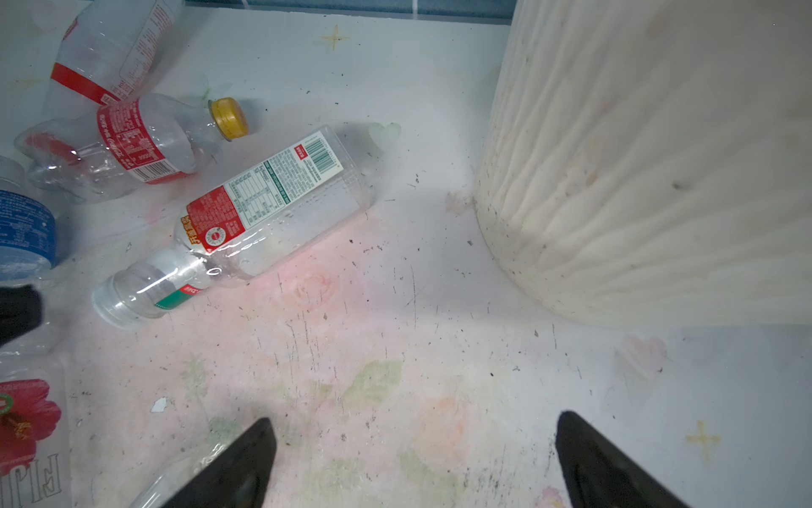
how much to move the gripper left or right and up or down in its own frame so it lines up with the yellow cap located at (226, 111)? The sideways and vertical offset from the gripper's axis to the yellow cap located at (226, 111) is 6.6 inches left and 3.4 inches up.
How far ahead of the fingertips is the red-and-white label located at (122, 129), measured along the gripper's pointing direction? About 7.2 inches.
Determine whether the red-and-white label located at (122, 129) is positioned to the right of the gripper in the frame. no
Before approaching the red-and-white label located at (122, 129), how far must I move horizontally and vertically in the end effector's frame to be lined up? It's 9.1 inches left and 3.0 inches up in the gripper's frame.
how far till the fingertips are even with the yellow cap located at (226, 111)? Approximately 8.7 inches.
